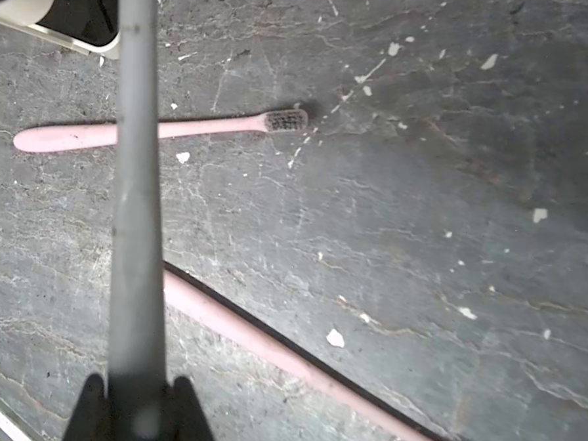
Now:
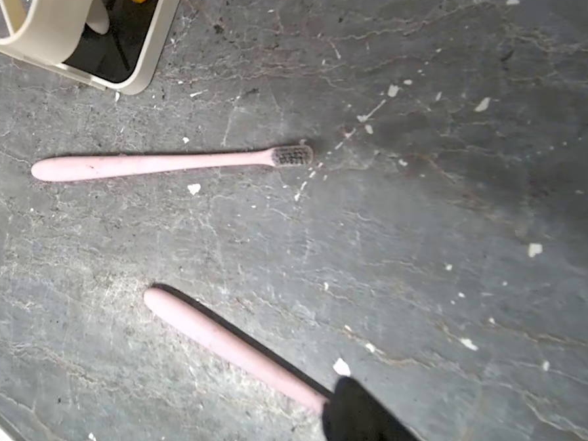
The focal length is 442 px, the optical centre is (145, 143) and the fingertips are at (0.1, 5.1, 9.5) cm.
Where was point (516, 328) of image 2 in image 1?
[517, 296]
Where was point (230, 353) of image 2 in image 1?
[221, 325]
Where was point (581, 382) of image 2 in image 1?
[583, 350]
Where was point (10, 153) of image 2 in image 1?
out of view
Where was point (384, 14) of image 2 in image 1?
out of view
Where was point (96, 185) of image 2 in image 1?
[81, 155]
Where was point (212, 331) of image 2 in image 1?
[202, 303]
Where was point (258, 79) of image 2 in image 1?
[250, 39]
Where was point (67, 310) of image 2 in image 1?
[54, 284]
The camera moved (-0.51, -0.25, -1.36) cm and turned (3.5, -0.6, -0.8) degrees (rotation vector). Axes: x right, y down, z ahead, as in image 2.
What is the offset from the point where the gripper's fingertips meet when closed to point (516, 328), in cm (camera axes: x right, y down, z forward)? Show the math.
In image 1: (517, 296)
Lens distortion: small
Without the rotation = (517, 296) rotated by (-3.5, 0.6, 0.8) degrees = (532, 334)
Parallax in x = 532 - 516 = 16 px
Pixels from centre = 532 - 145 = 387 px
Depth = (focal length * move right - pixels from centre * move ahead) / parallax = (442 * (-0.51) - 387 * (-1.36)) / 16 = (-225.42 - (-526.32)) / 16 = 300.9 / 16 = 18.8 cm
Right of the camera ~ 15.9 cm
Down from the camera ~ 7.4 cm
Offset = (right, down, depth) - fingertips = (15.9, 7.4, 18.8) - (0.1, 5.1, 9.5) = (15.8, 2.3, 9.3) cm
Would closing now pinch that exact spot? no
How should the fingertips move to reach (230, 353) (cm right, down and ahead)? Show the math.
In image 1: (221, 325)
Lens distortion: small
Without the rotation = (221, 325) rotated by (-3.5, 0.6, 0.8) degrees = (225, 359)
Parallax in y = 359 - 353 = 6 px, too small to triangulate
Estimated depth ~ 23.8 cm
Right of the camera ~ 4.6 cm
Down from the camera ~ 10.6 cm
Offset = (right, down, depth) - fingertips = (4.6, 10.6, 23.8) - (0.1, 5.1, 9.5) = (4.5, 5.5, 14.3) cm
Would closing now pinch that exact spot? no
